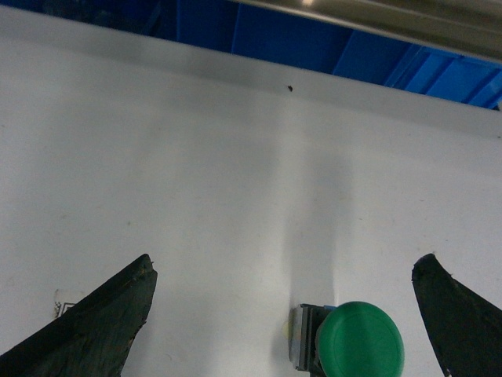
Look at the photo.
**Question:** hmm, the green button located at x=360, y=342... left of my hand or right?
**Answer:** Right.

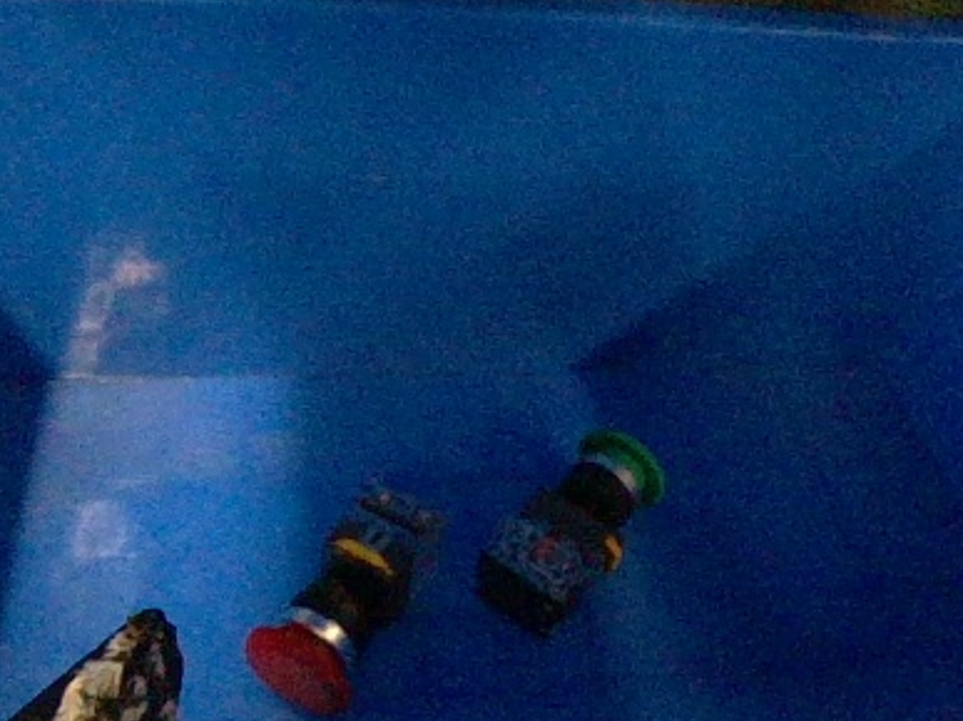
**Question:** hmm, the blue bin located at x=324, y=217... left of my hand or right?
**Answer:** Left.

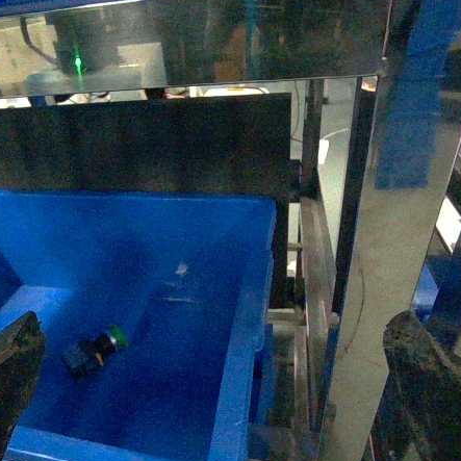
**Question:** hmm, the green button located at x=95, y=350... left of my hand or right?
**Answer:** Left.

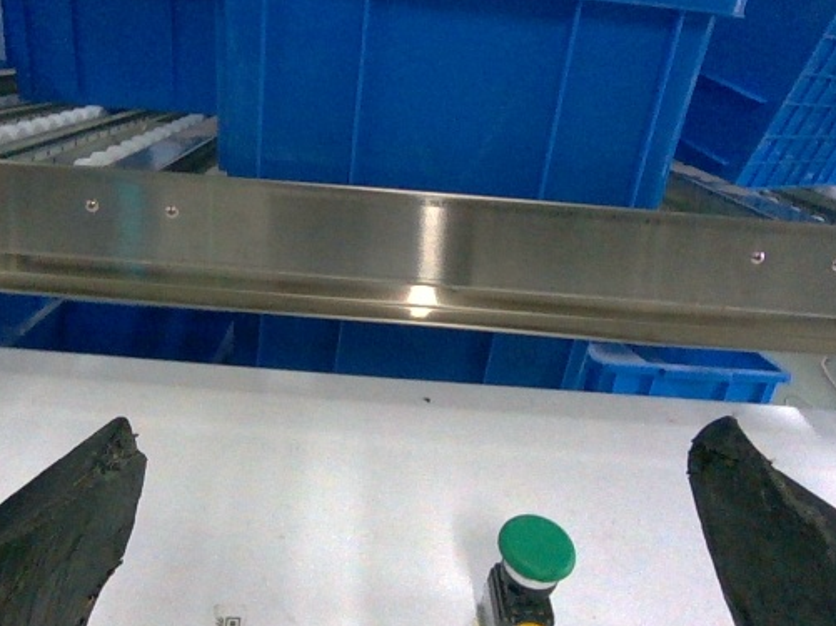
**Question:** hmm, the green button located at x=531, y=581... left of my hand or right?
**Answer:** Right.

